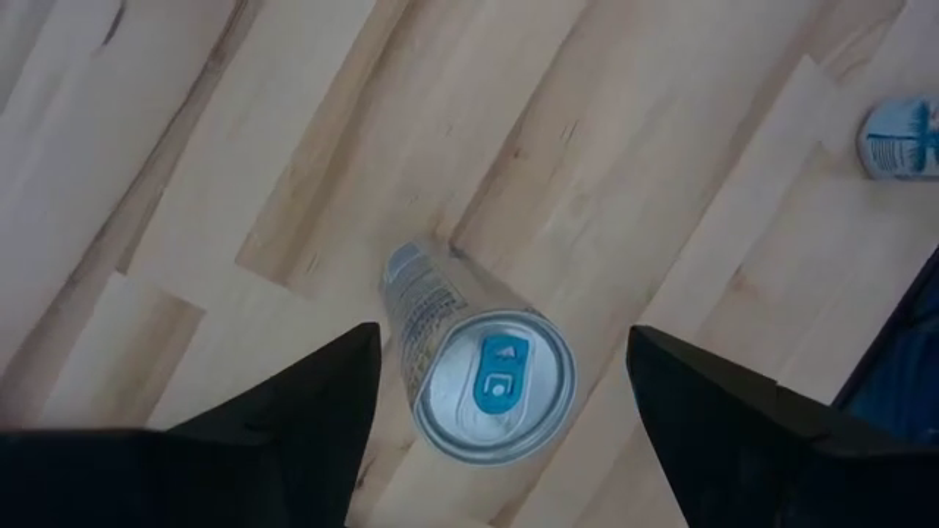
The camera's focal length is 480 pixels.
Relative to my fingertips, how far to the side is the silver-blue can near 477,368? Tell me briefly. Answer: For the silver-blue can near 477,368: 0.3 inches to the left.
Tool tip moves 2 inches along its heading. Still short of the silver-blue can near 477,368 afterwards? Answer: No.
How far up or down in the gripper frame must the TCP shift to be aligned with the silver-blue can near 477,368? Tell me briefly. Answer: Target offset 0.8 inches down.
